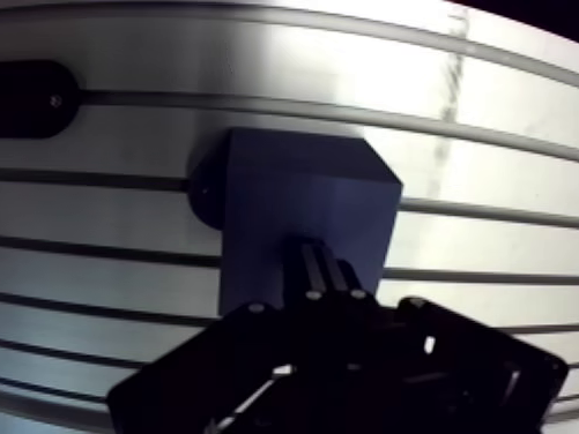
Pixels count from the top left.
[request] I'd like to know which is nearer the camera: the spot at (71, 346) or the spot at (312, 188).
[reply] spot at (312, 188)
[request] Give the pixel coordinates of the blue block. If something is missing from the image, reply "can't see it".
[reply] (292, 185)
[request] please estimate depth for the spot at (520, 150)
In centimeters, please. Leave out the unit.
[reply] 25.7
